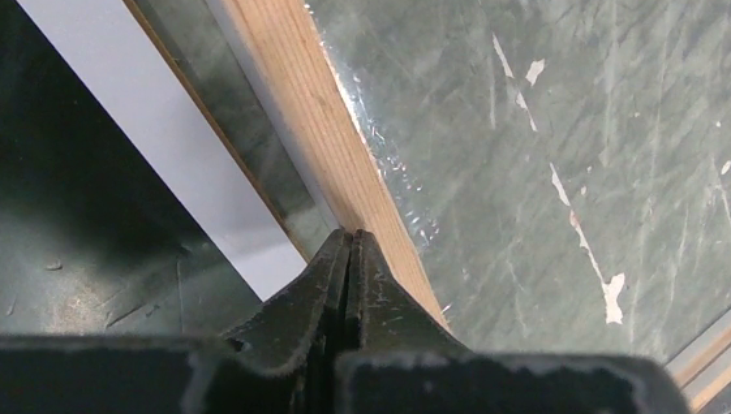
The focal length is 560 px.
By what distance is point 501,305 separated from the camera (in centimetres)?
22.3

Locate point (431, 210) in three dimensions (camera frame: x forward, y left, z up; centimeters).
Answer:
(18.6, -2.2, -0.1)

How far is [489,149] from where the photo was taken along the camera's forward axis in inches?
7.33

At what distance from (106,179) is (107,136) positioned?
0.41 inches

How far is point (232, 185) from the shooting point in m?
0.143

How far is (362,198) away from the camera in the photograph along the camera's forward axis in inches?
6.27

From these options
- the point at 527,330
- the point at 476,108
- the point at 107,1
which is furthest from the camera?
the point at 527,330

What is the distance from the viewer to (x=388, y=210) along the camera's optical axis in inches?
6.64

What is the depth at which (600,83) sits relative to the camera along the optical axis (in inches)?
7.79

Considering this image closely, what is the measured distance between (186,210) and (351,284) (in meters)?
0.057

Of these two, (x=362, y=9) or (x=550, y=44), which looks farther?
(x=550, y=44)

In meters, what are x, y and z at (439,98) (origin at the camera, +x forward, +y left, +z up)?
(0.168, -0.022, 0.033)

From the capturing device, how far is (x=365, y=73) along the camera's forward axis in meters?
0.153

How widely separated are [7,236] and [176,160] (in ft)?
0.131

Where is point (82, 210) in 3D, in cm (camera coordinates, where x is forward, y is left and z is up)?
(13.0, 6.5, -0.1)

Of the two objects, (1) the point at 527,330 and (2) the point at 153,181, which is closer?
(2) the point at 153,181

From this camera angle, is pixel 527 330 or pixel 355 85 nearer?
pixel 355 85

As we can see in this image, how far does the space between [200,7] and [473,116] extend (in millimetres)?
90

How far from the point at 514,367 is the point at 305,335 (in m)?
0.051

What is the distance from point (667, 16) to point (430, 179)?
0.364 feet

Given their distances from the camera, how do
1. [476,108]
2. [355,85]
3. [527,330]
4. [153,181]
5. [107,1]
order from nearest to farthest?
[107,1] < [153,181] < [355,85] < [476,108] < [527,330]

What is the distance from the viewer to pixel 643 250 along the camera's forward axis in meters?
0.256

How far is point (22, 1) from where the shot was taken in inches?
4.20
